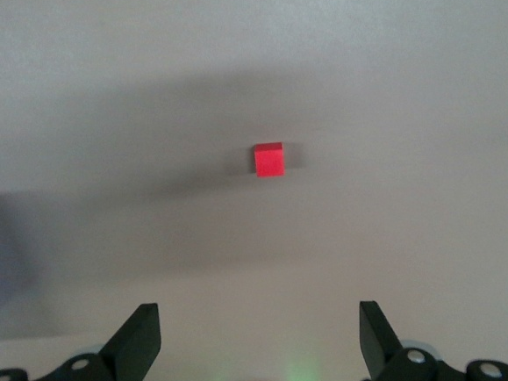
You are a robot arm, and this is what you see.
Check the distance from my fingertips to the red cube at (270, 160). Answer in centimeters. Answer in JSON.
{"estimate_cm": 27.8}
